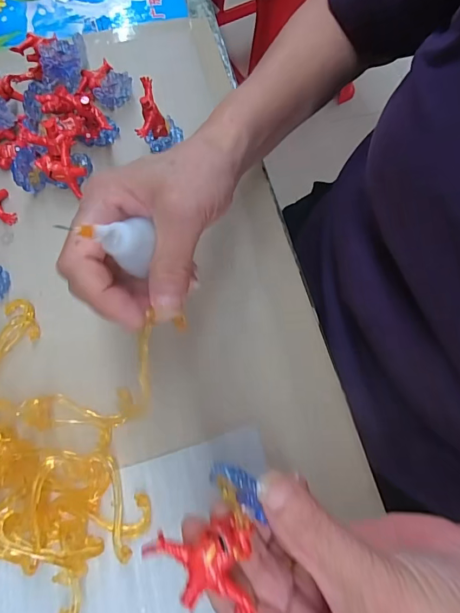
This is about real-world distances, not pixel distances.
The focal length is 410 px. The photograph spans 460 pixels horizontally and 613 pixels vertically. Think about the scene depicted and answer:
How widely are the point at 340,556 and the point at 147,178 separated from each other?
180mm

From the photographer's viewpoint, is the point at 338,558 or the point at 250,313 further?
the point at 250,313

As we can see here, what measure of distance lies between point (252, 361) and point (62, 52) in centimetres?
29.2

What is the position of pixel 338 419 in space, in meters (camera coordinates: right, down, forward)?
(0.069, 0.069, 0.296)

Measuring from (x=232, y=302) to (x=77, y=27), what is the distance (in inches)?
12.76

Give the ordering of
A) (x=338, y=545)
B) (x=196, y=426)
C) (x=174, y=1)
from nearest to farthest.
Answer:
(x=338, y=545) → (x=196, y=426) → (x=174, y=1)

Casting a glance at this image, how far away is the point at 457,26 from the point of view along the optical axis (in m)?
0.186

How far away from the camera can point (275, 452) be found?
28.3 centimetres

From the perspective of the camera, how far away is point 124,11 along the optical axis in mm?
368

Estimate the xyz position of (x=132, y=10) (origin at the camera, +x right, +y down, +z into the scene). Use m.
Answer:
(-0.101, -0.307, 0.368)

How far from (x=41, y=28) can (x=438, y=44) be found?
36.8 cm

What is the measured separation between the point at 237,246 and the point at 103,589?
221 mm

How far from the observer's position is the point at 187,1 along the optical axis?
15.13 inches

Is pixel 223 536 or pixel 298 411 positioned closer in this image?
pixel 223 536

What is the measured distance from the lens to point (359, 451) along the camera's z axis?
0.949 ft

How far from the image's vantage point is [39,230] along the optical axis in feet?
1.012

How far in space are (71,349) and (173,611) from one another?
0.160m

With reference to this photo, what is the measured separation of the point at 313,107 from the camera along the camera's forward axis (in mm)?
307

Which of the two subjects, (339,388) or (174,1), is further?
(174,1)

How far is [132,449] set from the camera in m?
0.277

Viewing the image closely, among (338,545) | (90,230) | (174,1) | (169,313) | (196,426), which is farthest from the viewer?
(174,1)

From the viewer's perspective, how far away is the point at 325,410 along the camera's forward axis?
0.976 ft

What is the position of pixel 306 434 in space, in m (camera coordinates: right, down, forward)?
(0.047, 0.077, 0.290)
